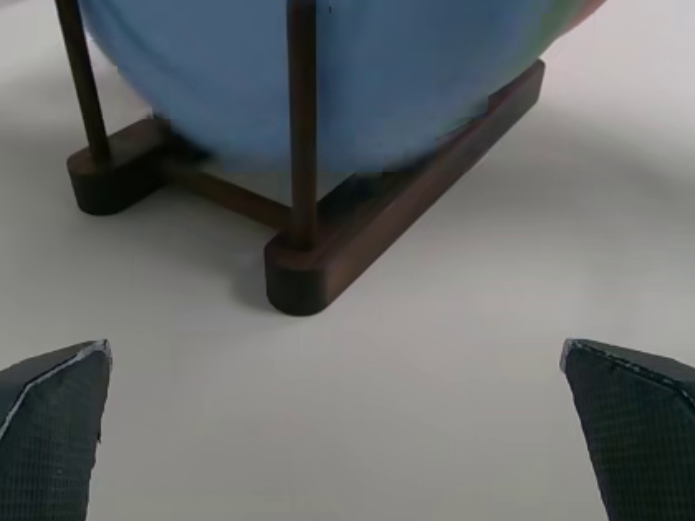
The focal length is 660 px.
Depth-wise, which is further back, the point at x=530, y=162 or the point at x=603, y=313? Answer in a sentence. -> The more distant is the point at x=530, y=162.
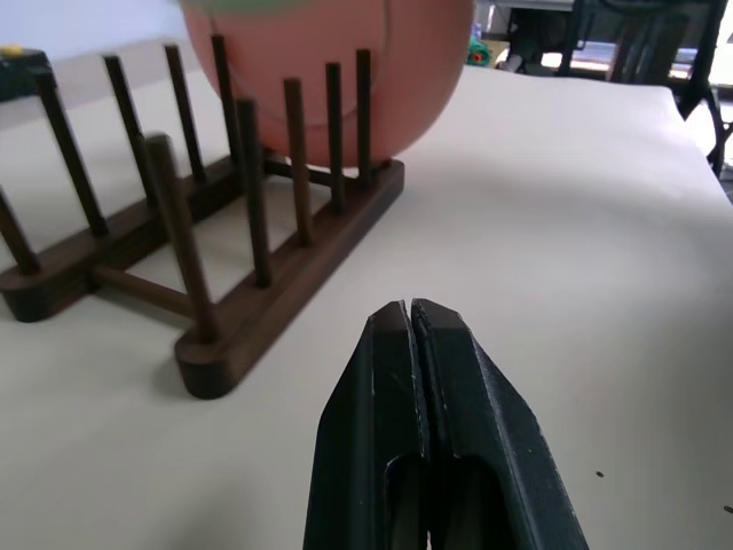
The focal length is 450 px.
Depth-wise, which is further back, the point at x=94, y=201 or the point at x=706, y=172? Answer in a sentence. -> The more distant is the point at x=706, y=172.
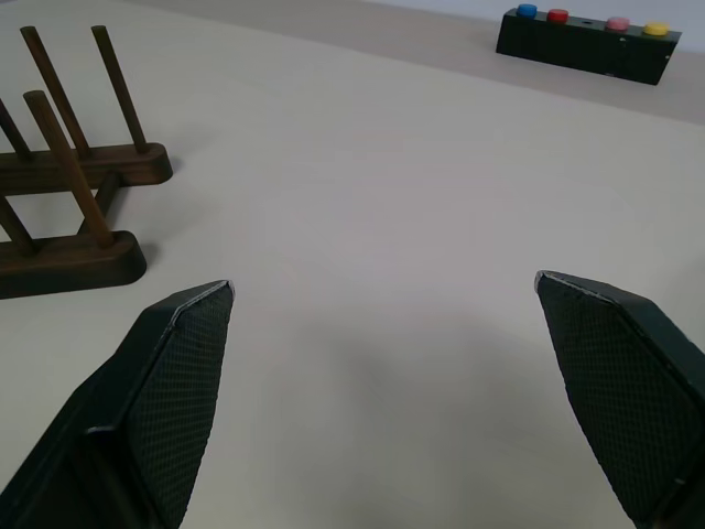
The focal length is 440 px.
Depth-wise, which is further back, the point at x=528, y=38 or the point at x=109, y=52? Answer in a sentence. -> The more distant is the point at x=528, y=38.
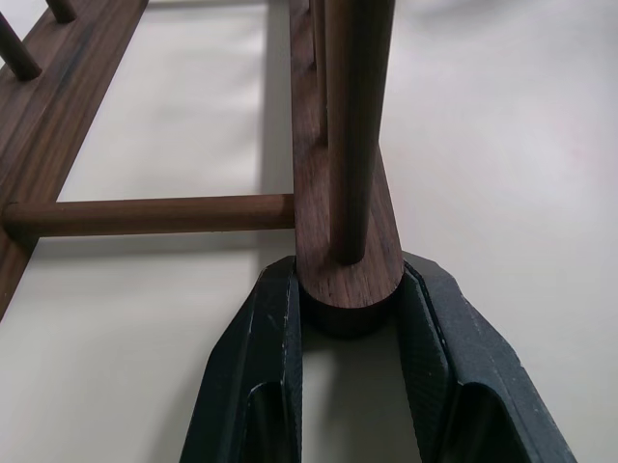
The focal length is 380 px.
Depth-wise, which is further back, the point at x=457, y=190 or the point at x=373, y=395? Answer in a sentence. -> The more distant is the point at x=457, y=190.
